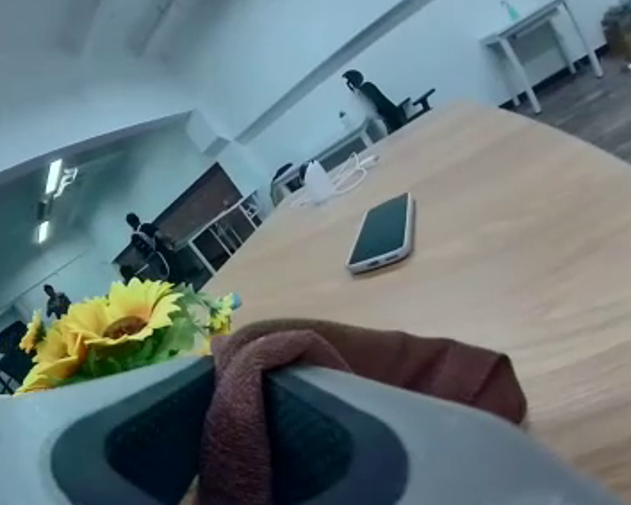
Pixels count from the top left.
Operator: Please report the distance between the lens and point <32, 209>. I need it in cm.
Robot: Depth: 327 cm.
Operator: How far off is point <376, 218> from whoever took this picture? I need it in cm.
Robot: 42 cm, roughly.
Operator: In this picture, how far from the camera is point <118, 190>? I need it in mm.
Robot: I'd estimate 4425 mm.
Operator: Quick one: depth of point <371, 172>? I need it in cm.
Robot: Around 71 cm.
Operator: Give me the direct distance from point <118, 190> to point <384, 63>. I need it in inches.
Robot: My estimate is 205 in.
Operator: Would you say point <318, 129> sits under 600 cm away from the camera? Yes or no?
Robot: yes
